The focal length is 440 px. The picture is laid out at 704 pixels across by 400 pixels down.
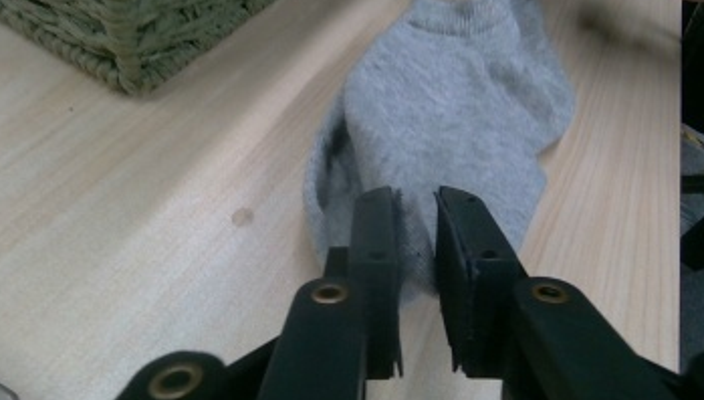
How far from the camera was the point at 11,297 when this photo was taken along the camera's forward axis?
10.6 centimetres

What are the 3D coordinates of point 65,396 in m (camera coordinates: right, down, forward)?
(-0.063, 0.043, 0.099)

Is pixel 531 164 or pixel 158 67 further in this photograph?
pixel 531 164

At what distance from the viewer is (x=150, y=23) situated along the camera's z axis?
0.129m

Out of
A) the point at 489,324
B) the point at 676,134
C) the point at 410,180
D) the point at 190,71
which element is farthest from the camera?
the point at 676,134

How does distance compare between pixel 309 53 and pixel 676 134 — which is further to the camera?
pixel 676 134

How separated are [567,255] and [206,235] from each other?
12.6 cm

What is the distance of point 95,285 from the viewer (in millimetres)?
112

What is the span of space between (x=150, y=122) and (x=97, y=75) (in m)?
0.021

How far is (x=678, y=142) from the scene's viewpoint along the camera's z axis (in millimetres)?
218

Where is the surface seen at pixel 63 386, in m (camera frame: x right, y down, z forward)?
(-0.064, 0.041, 0.100)

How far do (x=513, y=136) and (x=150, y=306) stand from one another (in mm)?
139

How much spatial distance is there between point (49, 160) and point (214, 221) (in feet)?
0.158

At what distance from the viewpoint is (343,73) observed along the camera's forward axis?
0.176 m

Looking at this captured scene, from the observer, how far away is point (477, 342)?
0.238 feet

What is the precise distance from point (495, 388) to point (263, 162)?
0.321 ft

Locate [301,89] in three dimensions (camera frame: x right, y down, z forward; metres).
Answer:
(-0.019, -0.041, 0.165)

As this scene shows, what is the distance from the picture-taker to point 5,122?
128 mm

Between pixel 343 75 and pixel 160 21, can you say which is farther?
pixel 343 75

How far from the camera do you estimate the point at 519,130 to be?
175 millimetres

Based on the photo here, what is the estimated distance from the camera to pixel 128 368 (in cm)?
10.5

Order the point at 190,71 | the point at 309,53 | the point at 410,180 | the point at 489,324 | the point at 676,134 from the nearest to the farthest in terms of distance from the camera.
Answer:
the point at 489,324 < the point at 410,180 < the point at 190,71 < the point at 309,53 < the point at 676,134

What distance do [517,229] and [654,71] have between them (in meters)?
0.185
